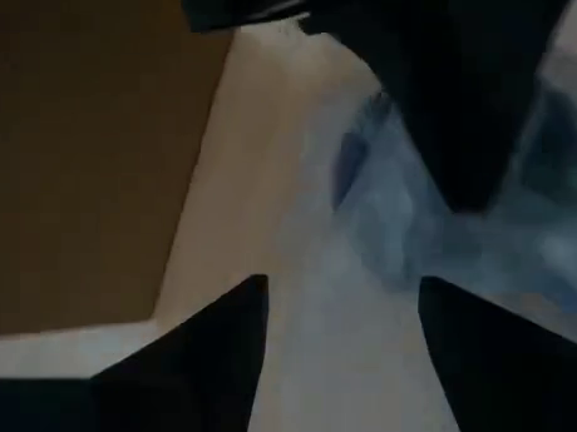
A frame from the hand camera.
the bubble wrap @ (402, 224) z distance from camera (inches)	10
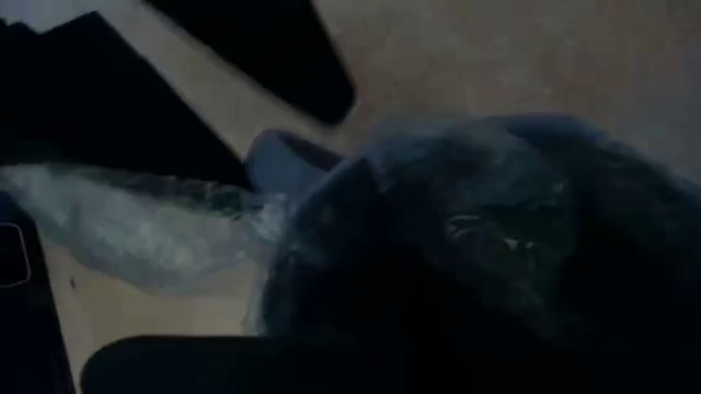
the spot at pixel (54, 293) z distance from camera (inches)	10
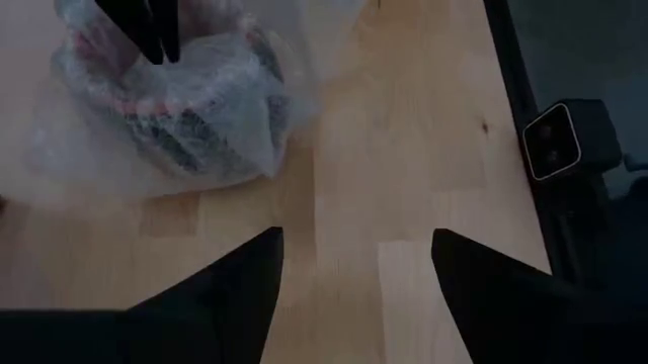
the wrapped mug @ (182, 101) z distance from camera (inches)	6
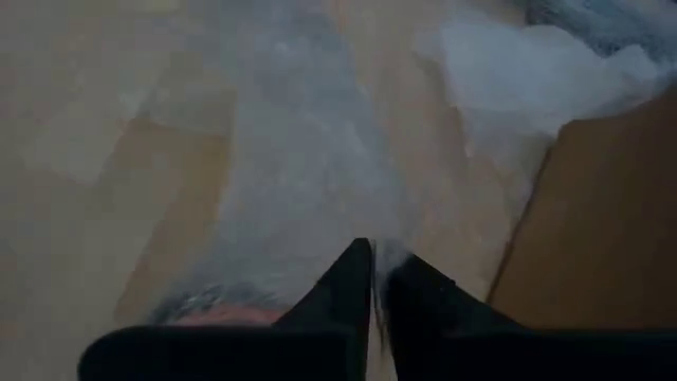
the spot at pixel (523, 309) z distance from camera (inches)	9
